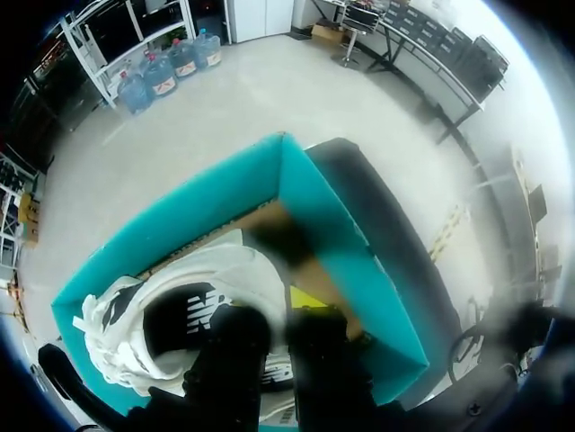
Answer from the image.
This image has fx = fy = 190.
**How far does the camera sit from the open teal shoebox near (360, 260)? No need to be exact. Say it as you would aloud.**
fifteen centimetres

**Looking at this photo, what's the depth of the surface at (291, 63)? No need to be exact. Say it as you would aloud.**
one hundred fifty centimetres

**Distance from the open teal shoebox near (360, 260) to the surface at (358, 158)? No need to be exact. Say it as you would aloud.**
twenty-five centimetres

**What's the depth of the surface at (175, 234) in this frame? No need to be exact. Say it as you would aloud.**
twenty centimetres

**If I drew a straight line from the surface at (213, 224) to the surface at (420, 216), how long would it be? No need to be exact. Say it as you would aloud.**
one hundred forty-seven centimetres

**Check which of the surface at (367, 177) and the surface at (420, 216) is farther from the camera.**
the surface at (420, 216)

